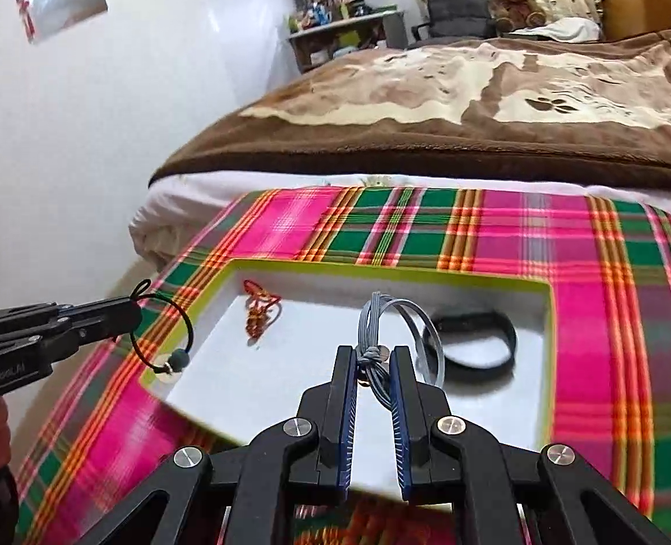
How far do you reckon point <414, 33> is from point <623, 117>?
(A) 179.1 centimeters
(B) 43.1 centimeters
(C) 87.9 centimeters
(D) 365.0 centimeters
A

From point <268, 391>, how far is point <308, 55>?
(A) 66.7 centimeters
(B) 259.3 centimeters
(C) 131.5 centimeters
B

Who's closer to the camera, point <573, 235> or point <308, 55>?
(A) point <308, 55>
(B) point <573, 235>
B

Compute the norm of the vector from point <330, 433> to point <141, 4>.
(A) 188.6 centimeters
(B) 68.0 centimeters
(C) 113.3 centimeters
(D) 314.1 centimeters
A

